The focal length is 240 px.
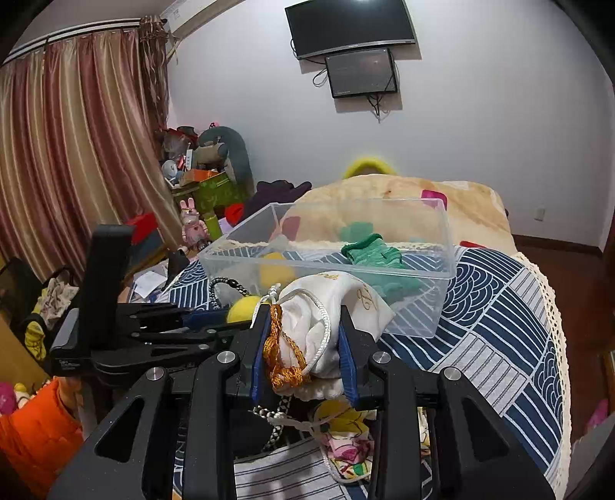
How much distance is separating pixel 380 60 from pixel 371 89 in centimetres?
19.9

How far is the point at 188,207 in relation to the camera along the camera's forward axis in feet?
3.413

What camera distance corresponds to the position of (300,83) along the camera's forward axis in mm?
1253

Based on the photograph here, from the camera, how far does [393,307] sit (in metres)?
0.174

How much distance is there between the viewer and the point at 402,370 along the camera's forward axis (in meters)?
0.068

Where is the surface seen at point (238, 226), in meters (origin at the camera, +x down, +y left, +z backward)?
(-0.039, 0.084, -0.310)

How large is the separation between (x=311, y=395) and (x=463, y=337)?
141 mm

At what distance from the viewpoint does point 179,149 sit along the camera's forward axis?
5.460ft

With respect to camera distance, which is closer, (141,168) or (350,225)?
(350,225)

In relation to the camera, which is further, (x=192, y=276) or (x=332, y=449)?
(x=192, y=276)

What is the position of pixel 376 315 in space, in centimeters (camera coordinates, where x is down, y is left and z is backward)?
(3.4, -4.3, -12.8)

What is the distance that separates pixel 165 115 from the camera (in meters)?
1.643

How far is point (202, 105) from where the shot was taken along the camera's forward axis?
158.5 centimetres

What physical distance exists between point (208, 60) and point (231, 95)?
0.428 metres

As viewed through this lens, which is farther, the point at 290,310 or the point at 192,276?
the point at 192,276

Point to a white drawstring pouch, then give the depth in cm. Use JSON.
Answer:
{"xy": [330, 307], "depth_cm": 10.9}

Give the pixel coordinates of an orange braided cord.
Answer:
[282, 354]

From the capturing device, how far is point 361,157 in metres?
1.406

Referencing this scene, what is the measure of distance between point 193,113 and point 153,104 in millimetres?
403
